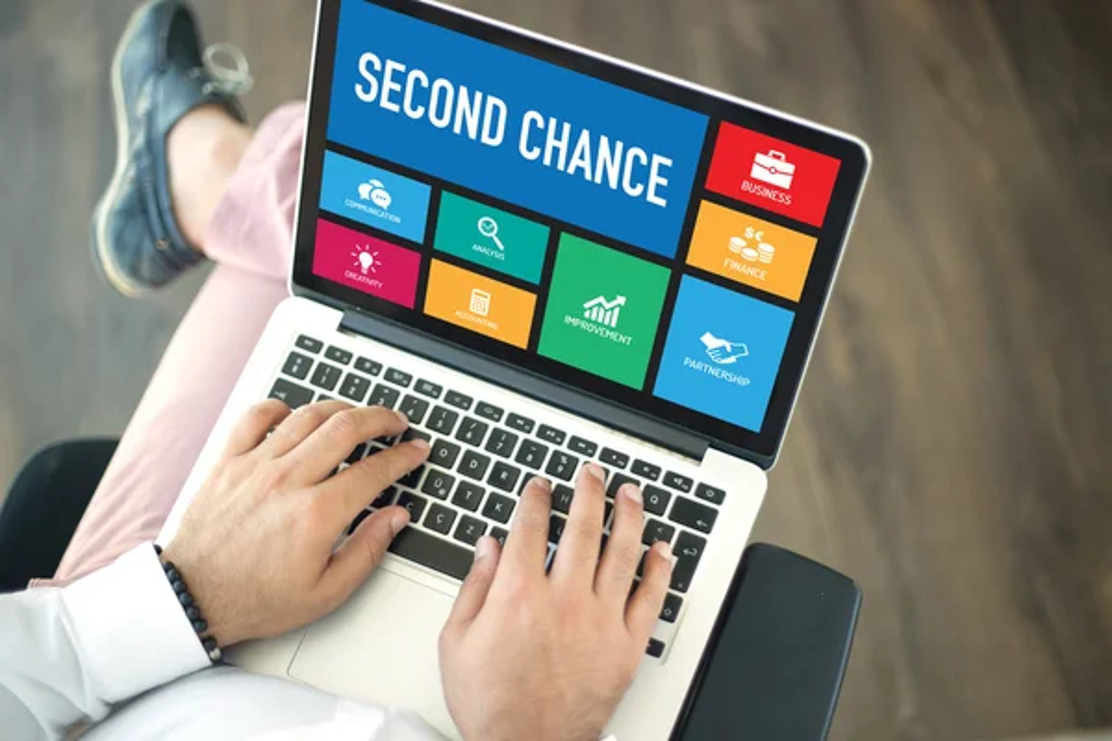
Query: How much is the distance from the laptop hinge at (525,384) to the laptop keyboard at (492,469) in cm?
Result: In the real scene, the laptop hinge at (525,384) and the laptop keyboard at (492,469) are separated by 5.8 cm, point to point.
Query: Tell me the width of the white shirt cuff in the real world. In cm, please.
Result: Edge to edge, the white shirt cuff spans 7.1 cm.
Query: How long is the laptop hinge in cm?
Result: The maximum extent of the laptop hinge is roughly 23.4 cm.
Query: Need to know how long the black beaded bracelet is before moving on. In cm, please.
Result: Tip to tip, the black beaded bracelet measures about 7.4 cm.
